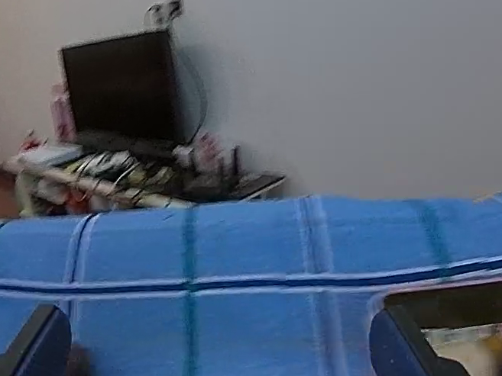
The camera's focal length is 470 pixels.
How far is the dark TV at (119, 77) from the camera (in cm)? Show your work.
Real span ≈ 42.5 cm
Edges: (114, 37), (129, 139)
Apparent span = √((129 - 114)² + (139 - 37)²) = 103 px
Distance from the camera = focal length × real span / apparent span = 470 × 42.5 / 103 = 193.9 cm
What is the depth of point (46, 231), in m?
0.325
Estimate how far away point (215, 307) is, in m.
0.272
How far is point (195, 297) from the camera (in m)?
0.277
